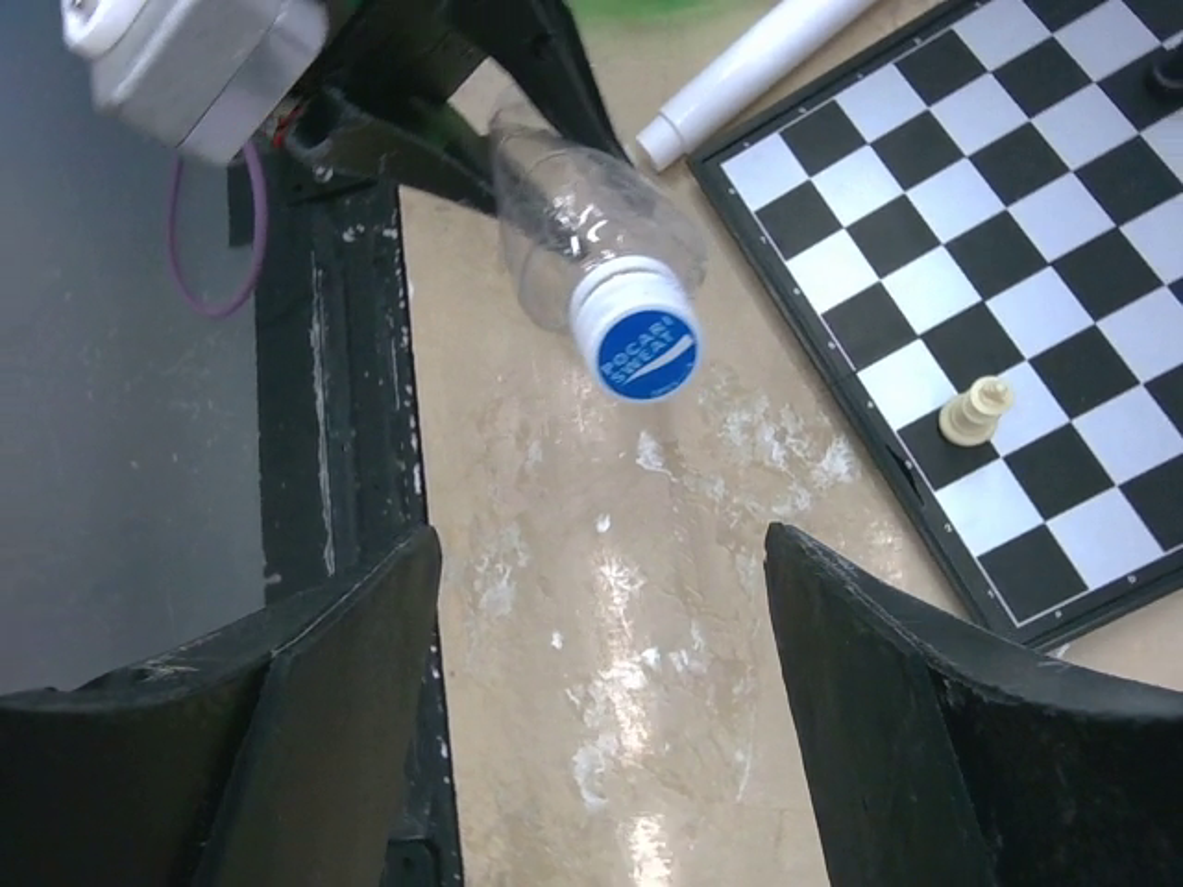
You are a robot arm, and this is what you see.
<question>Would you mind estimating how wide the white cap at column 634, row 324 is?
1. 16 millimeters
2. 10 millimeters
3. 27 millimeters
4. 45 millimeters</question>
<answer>3</answer>
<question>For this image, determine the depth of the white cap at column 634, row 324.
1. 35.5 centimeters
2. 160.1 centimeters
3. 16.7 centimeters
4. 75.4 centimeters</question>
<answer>3</answer>
